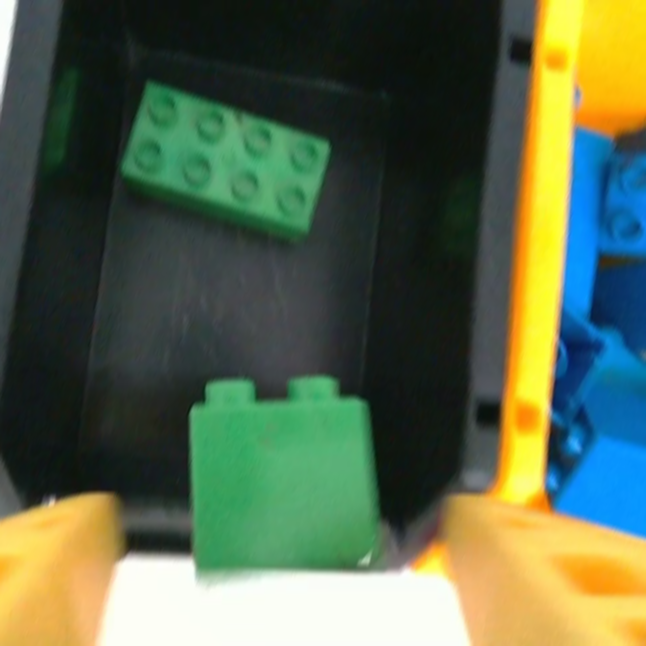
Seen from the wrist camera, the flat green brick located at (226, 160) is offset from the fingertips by 2 cm to the left.
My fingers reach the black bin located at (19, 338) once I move 6 cm to the left, 2 cm up and 3 cm forward.
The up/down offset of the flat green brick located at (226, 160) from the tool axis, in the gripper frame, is 4 cm up.
